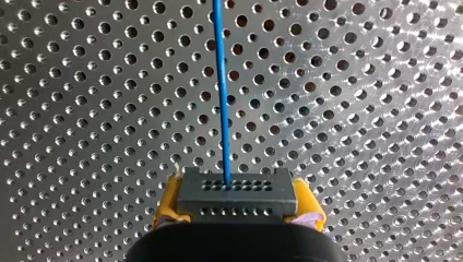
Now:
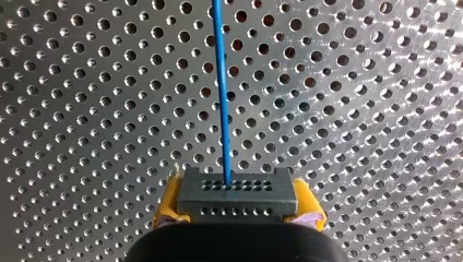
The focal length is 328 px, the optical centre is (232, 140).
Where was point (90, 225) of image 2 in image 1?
[89, 227]
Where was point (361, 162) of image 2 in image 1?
[361, 166]
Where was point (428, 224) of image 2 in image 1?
[427, 228]
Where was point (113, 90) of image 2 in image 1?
[113, 93]
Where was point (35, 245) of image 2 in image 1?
[34, 247]
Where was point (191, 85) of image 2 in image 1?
[191, 89]
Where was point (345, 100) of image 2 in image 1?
[345, 105]
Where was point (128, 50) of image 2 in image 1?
[128, 54]
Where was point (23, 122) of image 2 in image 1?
[23, 125]
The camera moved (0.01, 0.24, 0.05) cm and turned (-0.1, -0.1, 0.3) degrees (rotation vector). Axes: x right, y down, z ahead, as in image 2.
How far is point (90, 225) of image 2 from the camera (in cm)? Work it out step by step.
Match in image 1: (89, 227)
Lens distortion: small
Without the rotation = (89, 227) rotated by (0.1, 0.1, -0.3) degrees = (90, 227)
Parallax in y = 227 - 225 = 2 px, too small to triangulate
Depth ~ 32.4 cm
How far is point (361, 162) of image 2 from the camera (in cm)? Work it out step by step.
Match in image 1: (361, 166)
Lens distortion: small
Without the rotation = (361, 166) rotated by (0.1, 0.1, -0.3) degrees = (362, 165)
Parallax in y = 165 - 162 = 3 px, too small to triangulate
Depth ~ 28.6 cm
